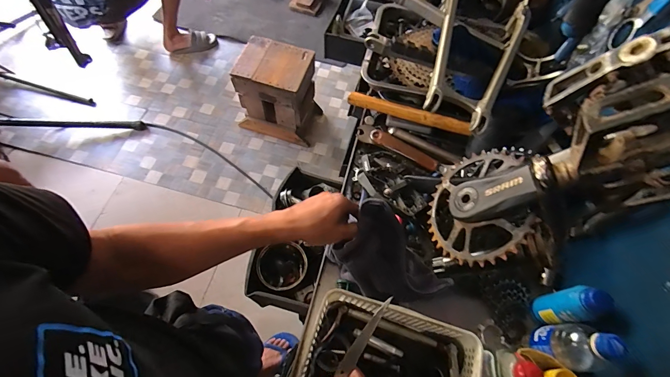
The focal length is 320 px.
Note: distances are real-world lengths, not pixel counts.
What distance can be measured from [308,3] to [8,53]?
5.571 ft

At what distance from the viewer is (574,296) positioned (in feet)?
1.554

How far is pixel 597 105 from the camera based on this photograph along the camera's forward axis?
6.96 inches

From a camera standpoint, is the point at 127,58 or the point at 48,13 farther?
the point at 127,58

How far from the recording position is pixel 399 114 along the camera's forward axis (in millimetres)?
696

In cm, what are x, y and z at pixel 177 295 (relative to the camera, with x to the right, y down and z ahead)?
(-24.1, 16.3, 49.3)

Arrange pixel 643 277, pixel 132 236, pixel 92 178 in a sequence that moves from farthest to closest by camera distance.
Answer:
pixel 92 178, pixel 643 277, pixel 132 236

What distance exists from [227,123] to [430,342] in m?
1.531

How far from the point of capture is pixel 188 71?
1.872 meters

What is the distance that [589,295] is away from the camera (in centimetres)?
45.4

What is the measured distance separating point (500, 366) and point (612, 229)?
278 mm

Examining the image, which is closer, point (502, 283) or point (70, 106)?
point (502, 283)

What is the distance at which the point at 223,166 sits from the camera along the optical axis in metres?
1.608

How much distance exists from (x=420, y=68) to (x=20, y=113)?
2072 millimetres

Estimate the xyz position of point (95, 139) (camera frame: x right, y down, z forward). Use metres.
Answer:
(-1.217, -0.250, 1.641)

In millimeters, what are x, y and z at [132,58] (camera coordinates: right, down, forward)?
(-1164, -750, 1861)

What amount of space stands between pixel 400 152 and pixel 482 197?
0.342m

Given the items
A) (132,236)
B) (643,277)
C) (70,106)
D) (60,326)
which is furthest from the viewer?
(70,106)

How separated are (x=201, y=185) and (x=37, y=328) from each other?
1452 mm

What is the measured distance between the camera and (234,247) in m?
0.442

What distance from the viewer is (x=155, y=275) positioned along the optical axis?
41.1 cm

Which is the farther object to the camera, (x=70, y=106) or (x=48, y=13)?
(x=70, y=106)

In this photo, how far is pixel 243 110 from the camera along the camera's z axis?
1.749 m
